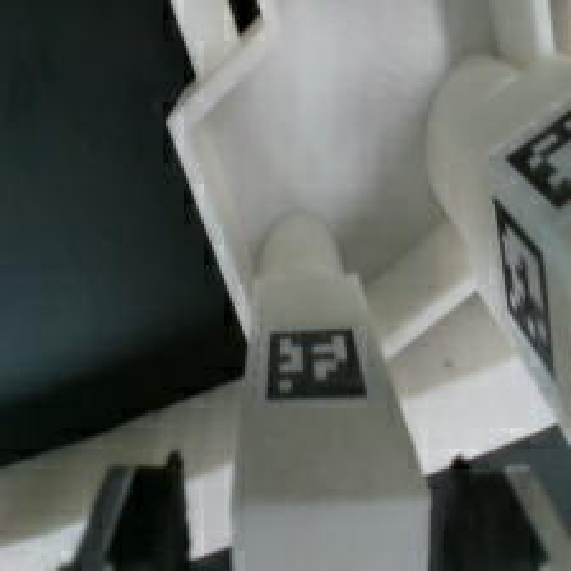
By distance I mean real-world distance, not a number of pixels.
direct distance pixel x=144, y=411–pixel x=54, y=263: 0.046 metres
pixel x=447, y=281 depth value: 0.134 metres
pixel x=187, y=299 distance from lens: 0.157 metres
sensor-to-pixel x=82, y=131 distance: 0.140 metres
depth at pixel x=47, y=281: 0.151 metres
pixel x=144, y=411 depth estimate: 0.166 metres
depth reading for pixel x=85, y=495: 0.148 metres
